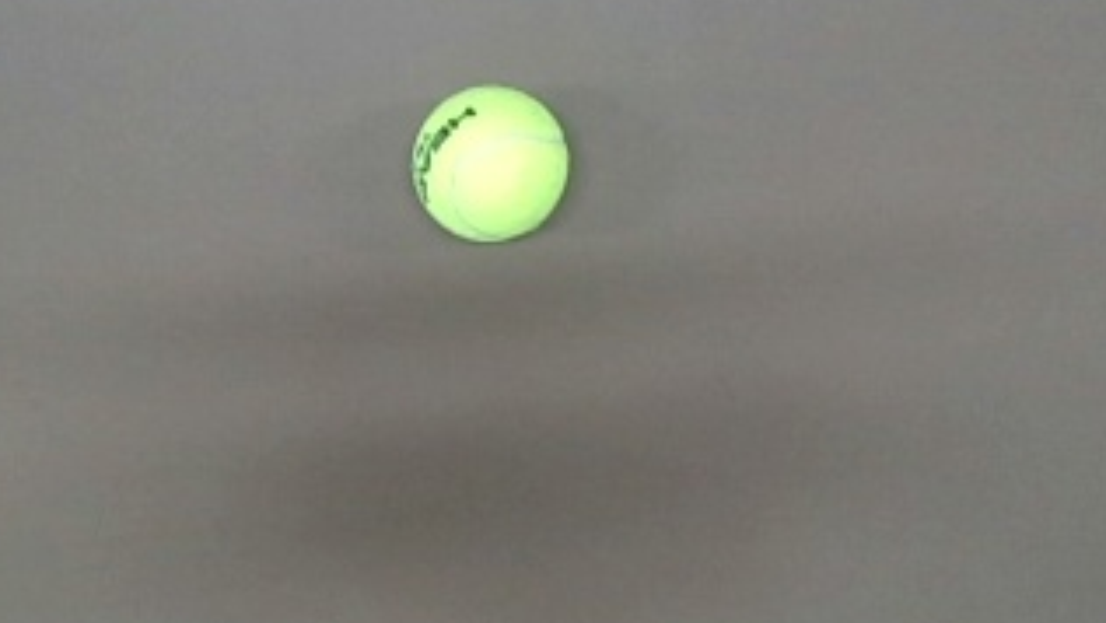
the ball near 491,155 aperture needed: 6.4 cm
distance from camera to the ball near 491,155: 55.2 cm
